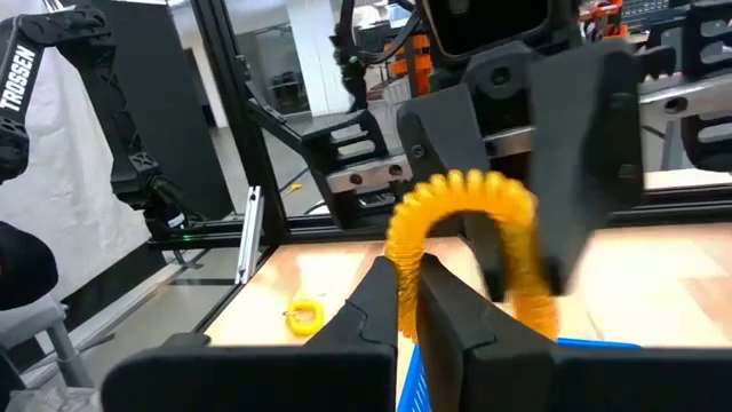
Is the coil located at x=399, y=248 at a shallower depth than the point at x=651, y=278?
=> Yep
Say how far the coil located at x=399, y=248 is from the point at x=651, y=278. (Unit: mm)
=> 404 mm
Distance of the point at x=431, y=18 from the lens? (Unit: mm)
=> 149 mm
What's the distance to the point at x=468, y=73 from the camera position? (Unit: mm)
=> 142 mm
